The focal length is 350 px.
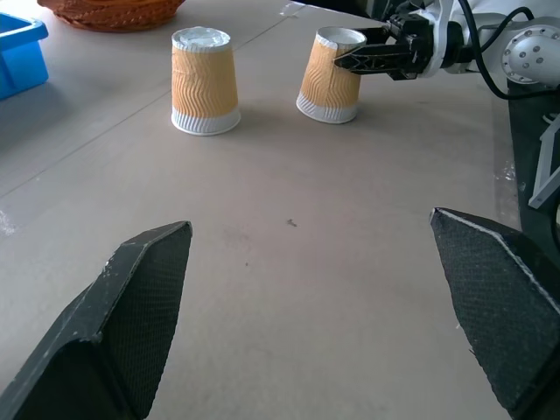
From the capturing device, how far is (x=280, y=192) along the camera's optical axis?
0.978 ft

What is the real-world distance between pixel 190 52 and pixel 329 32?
0.15 m

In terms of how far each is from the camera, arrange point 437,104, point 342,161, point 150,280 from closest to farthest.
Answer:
1. point 150,280
2. point 342,161
3. point 437,104

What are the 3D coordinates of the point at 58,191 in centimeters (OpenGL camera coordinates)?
(-17.8, 1.5, -27.1)

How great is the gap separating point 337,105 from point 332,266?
0.21 m

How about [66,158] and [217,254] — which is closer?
[217,254]

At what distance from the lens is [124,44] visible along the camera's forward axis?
0.49 m

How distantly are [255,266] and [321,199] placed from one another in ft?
0.30

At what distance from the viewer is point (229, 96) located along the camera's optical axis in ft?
1.11

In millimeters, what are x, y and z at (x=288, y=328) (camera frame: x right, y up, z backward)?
(4, -71, -208)

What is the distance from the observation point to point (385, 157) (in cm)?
35.3

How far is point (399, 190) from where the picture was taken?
1.040 ft

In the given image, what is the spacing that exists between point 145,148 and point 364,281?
23.0 centimetres

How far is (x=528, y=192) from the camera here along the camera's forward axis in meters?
0.33

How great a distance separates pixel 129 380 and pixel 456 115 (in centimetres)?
47.3

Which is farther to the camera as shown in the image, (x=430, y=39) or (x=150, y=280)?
(x=430, y=39)

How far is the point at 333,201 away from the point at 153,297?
235 millimetres

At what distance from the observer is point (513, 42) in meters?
0.33

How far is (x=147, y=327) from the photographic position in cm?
7.0

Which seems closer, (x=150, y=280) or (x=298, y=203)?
(x=150, y=280)

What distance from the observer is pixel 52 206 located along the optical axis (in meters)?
0.26

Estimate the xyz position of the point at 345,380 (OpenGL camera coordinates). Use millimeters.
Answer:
(35, -94, -189)

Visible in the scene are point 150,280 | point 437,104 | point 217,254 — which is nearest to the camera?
point 150,280
